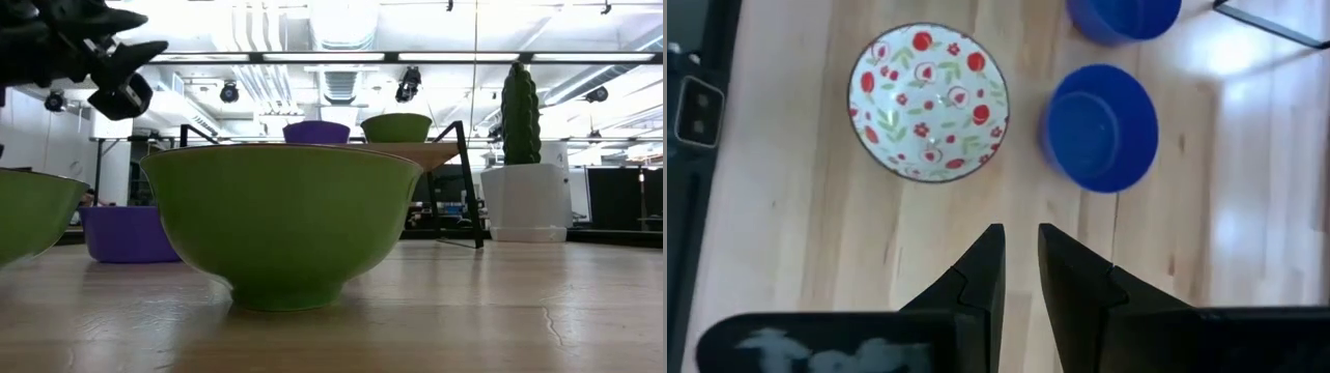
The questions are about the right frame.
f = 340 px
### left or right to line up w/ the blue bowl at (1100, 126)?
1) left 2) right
2

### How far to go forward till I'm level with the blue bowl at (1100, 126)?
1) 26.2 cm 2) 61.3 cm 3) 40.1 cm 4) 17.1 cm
1

